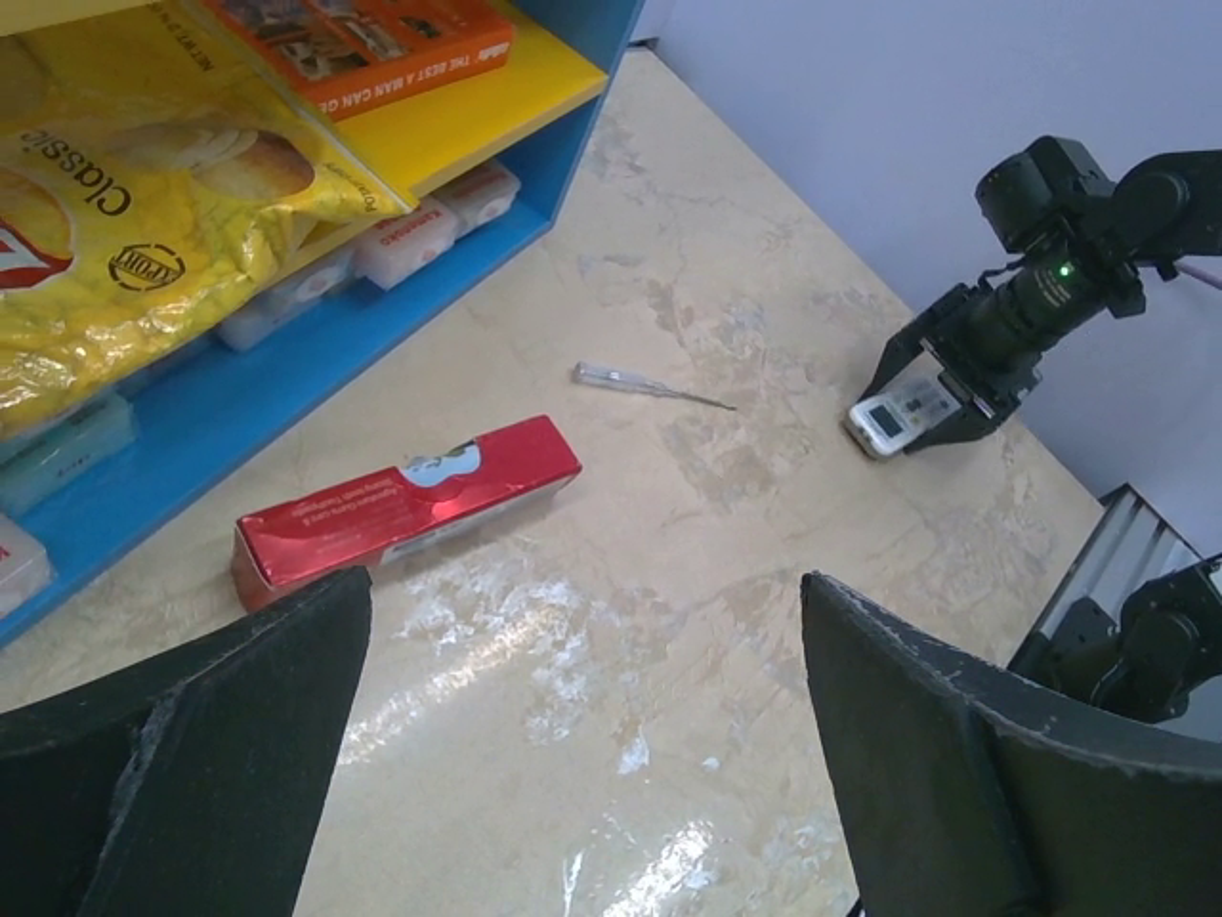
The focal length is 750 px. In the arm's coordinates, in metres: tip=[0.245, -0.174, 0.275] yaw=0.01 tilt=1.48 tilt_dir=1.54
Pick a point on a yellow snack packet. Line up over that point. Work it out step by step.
Yellow snack packet: at (163, 180)
Spot straight below the gripper: (403, 828)
Error right in the picture: about -0.145 m
Error up in the picture: about 0.189 m
Picture right, in the arm's axes = (cos(yaw), sin(yaw)) = (cos(0.01), sin(0.01)) = (1.000, 0.010)
Picture up, in the arm's axes = (-sin(yaw), cos(yaw)) = (-0.010, 1.000)
Move = error right * picture right + error up * picture up = -0.145 * (1.000, 0.010) + 0.189 * (-0.010, 1.000) = (-0.147, 0.188) m
Target = tip + move = (0.245, -0.174) + (-0.147, 0.188) = (0.098, 0.014) m
Length of the move = sqrt((-0.147)^2 + 0.188^2) = 0.239 m
Lined up to begin with (within 0.02 m)? 0.239 >= 0.02, so no
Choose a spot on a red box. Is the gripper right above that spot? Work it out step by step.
Red box: at (371, 520)
Spot straight below the gripper: (403, 828)
Error right in the picture: about -0.044 m
Error up in the picture: about 0.129 m
Picture right, in the arm's axes = (cos(yaw), sin(yaw)) = (cos(0.01), sin(0.01)) = (1.000, 0.010)
Picture up, in the arm's axes = (-sin(yaw), cos(yaw)) = (-0.010, 1.000)
Move = error right * picture right + error up * picture up = -0.044 * (1.000, 0.010) + 0.129 * (-0.010, 1.000) = (-0.045, 0.129) m
Target = tip + move = (0.245, -0.174) + (-0.045, 0.129) = (0.200, -0.045) m
Length of the move = sqrt((-0.045)^2 + 0.129^2) = 0.137 m
Lined up (within 0.02 m)? 0.137 >= 0.02, so no
